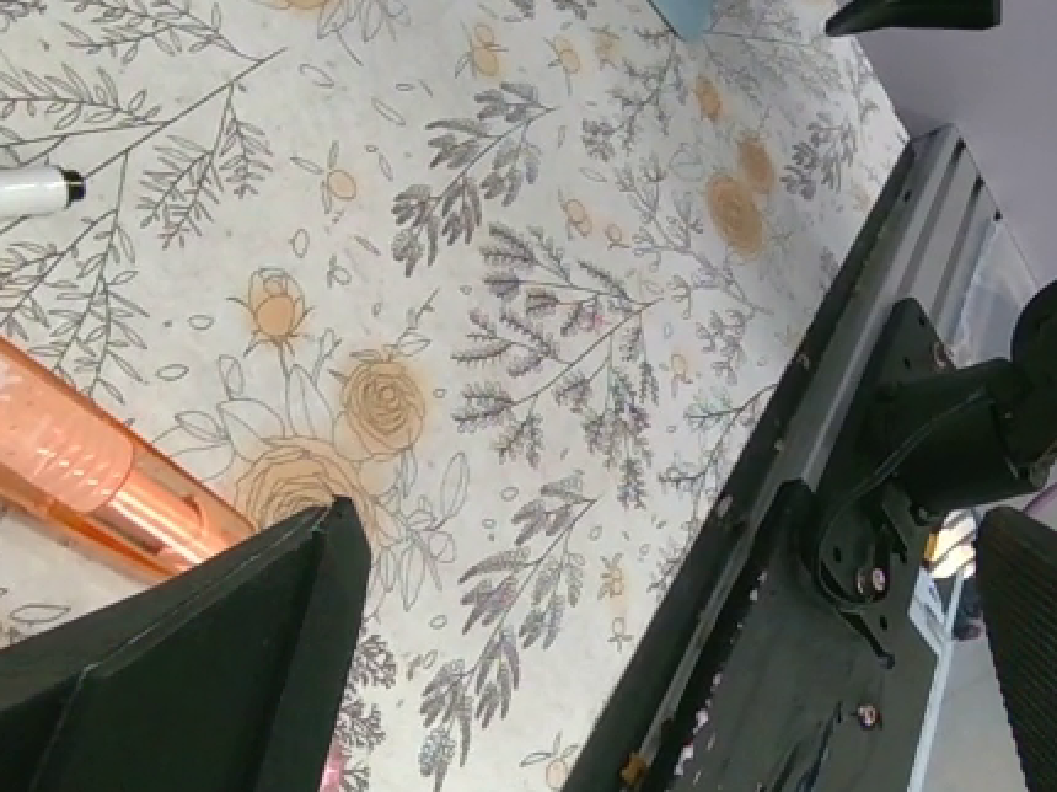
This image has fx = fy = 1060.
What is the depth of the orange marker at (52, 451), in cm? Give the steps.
Actual span ≈ 2.5 cm
Edges: (18, 507), (87, 396)
Span in pixels = √((87 - 18)² + (507 - 396)²) = 131 px
Distance = focal length · actual span / span in pixels = 1060 · 2.5 / 131 = 20.2 cm
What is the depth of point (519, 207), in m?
0.357
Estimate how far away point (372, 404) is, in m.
0.287
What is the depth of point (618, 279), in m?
0.390
